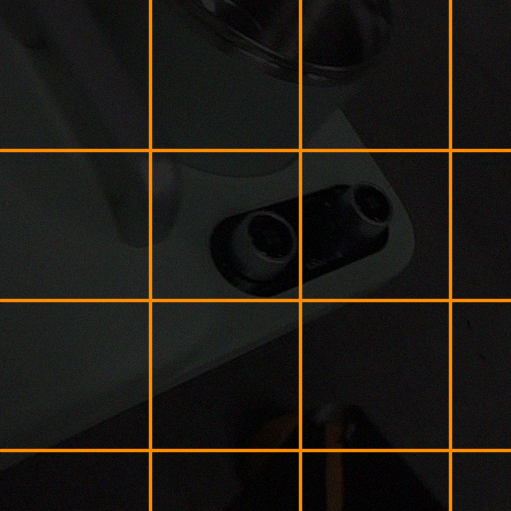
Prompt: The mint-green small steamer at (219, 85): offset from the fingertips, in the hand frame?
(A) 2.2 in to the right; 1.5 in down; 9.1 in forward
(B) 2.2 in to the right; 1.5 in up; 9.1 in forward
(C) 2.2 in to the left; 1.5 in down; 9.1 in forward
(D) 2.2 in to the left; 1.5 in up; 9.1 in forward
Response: (D)

